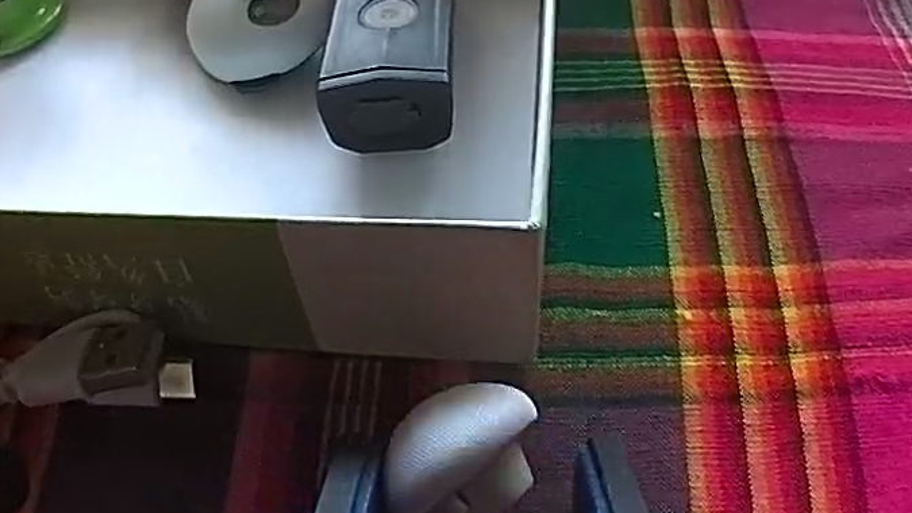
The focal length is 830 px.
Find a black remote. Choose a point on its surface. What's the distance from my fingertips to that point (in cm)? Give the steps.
Where the fingertips would meet: pixel (477, 479), depth ≈ 12.9 cm
Black remote: pixel (391, 37), depth ≈ 16.3 cm
Forward = object depth − fingertip depth = 16.3 − 12.9 = 3.4 cm
Right of the fingertips ≈ -1.7 cm
Down from the fingertips ≈ -7.9 cm
Straight-line distance = √(forward² + right² + down²) = √(3.4² + (-1.7)² + (-7.9)²) = 8.8 cm
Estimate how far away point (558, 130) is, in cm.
17.9
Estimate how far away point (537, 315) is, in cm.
12.8
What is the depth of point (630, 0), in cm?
21.1
